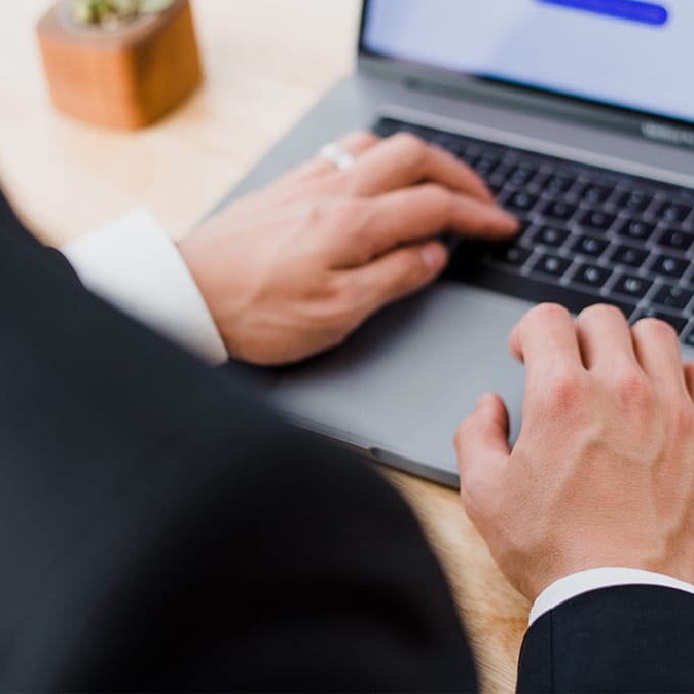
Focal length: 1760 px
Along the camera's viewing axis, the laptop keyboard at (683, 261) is 84 cm out.
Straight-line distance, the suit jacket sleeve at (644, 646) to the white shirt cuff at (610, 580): 4 cm.
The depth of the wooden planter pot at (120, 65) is 96 cm.
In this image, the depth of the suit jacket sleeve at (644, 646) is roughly 66 cm.
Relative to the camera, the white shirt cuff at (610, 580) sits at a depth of 68 cm.
